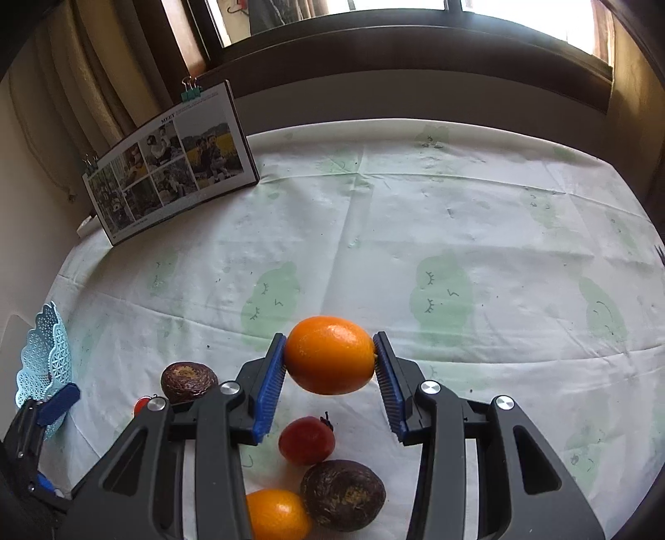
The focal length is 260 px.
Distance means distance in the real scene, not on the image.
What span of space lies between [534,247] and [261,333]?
22.9cm

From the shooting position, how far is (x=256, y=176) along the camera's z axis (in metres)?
0.295

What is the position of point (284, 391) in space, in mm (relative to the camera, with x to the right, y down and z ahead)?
(-28, 72, 145)

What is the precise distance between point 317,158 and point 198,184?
0.524ft

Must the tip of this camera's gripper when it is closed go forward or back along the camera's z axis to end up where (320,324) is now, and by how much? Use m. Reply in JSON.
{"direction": "back", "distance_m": 0.020}

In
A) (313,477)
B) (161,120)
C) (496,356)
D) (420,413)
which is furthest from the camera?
(161,120)

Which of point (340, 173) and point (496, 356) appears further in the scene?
point (340, 173)

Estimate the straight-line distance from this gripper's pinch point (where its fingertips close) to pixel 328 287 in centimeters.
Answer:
6.1

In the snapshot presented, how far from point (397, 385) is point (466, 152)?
0.292 metres

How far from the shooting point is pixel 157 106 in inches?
20.71

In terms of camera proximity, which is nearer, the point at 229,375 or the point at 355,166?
the point at 229,375

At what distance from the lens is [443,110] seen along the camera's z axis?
458mm

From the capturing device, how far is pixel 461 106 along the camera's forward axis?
0.436m

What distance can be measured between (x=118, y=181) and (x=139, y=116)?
1.581ft

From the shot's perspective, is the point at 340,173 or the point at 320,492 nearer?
the point at 320,492

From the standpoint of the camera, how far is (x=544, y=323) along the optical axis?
128 millimetres

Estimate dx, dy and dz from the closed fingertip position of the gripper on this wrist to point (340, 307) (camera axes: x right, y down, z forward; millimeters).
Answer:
(6, -14, 43)

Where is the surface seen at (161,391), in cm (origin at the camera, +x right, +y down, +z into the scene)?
(-13.4, 9.3, 15.6)

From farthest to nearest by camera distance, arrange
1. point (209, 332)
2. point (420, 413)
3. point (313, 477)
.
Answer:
1. point (209, 332)
2. point (313, 477)
3. point (420, 413)

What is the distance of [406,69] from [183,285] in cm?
59.7

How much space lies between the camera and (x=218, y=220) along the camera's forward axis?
0.268 meters

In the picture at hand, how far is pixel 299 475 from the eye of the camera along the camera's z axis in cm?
11.2

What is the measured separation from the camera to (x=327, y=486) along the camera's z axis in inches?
3.37

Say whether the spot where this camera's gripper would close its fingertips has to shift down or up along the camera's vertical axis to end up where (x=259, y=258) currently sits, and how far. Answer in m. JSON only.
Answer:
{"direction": "up", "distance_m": 0.050}

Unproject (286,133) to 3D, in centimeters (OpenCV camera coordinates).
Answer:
(-6.3, -20.4, 32.7)

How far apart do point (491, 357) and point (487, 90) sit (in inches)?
23.31

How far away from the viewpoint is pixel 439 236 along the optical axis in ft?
0.625
